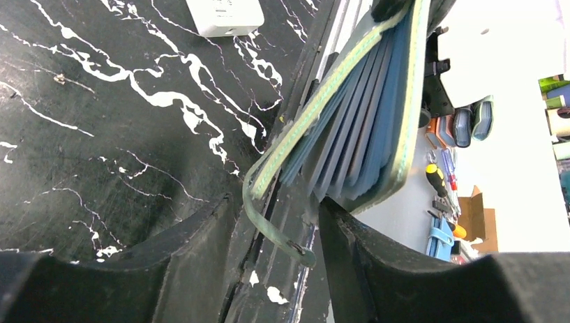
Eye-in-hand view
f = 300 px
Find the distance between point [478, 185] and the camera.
2.19 m

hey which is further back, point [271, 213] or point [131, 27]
point [271, 213]

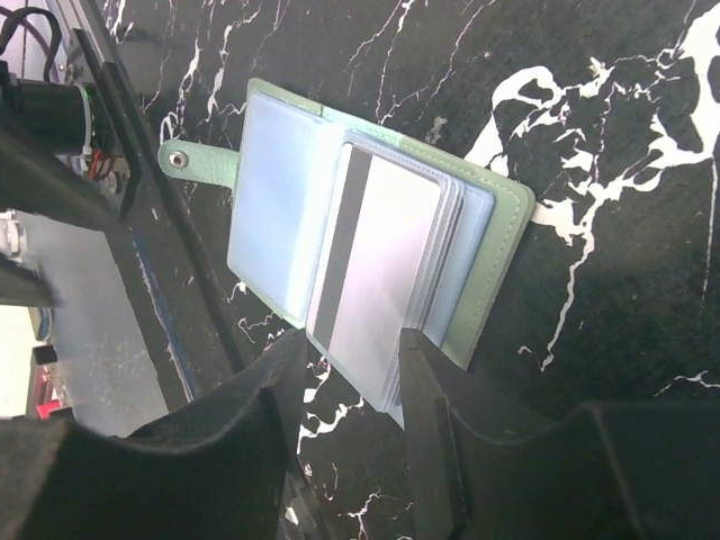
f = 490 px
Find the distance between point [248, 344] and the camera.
0.29 m

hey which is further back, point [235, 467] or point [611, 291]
point [611, 291]

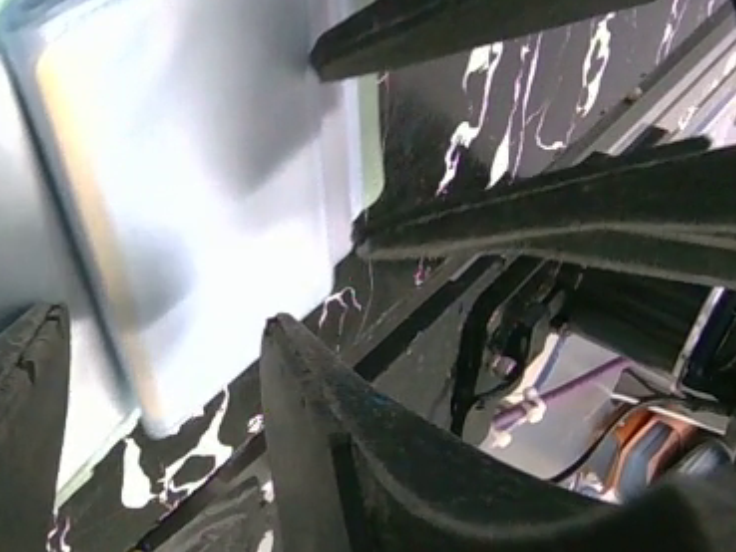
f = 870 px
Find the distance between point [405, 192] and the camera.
0.26 m

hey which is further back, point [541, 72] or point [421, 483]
point [541, 72]

